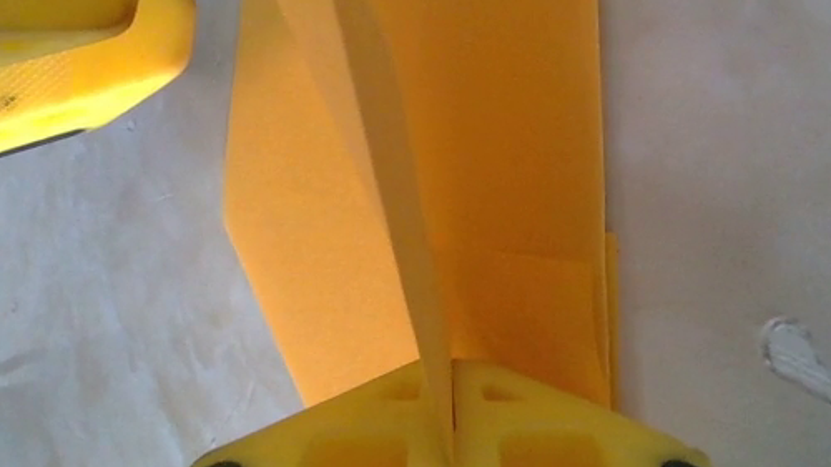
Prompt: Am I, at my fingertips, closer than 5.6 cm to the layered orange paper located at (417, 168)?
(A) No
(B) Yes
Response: (B)

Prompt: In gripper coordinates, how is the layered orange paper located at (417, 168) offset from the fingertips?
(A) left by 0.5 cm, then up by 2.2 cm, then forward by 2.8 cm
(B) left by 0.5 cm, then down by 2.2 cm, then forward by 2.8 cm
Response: (A)

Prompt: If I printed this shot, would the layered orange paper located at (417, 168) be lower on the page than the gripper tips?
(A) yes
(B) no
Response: (B)

